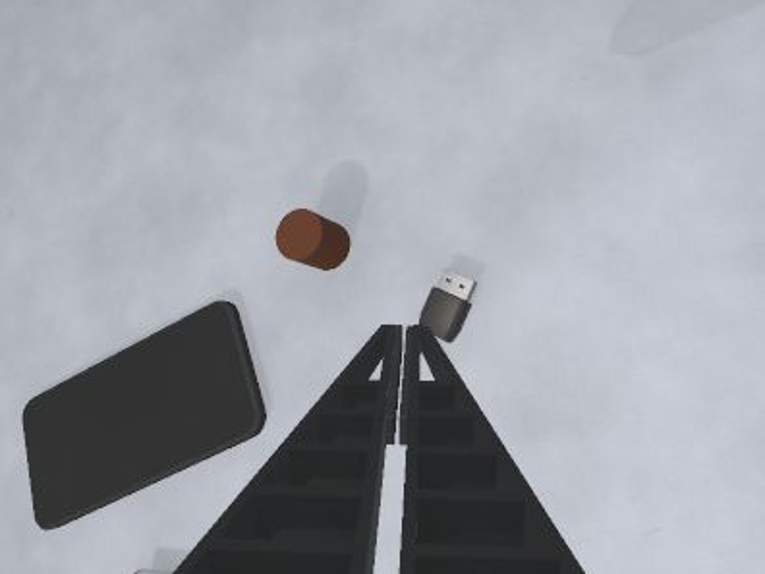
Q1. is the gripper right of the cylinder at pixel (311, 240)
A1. Yes

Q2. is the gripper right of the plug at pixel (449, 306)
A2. No

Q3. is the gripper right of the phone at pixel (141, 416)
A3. Yes

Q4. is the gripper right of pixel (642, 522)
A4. No

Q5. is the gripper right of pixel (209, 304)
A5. Yes

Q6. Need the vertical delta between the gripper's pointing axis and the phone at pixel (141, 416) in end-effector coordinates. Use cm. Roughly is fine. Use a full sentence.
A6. Aligning the fingers with the phone at pixel (141, 416), as seen in the wrist camera, takes a vertical move of 11 centimeters down.

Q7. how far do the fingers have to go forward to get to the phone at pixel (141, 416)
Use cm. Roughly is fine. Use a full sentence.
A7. The fingertips would draw even with the phone at pixel (141, 416) after a forward move of 12 centimeters.

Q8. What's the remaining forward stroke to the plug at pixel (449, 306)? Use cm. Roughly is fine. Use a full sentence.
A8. Projected onto the approach axis, the distance from the fingertips to the plug at pixel (449, 306) comes to 10 centimeters.

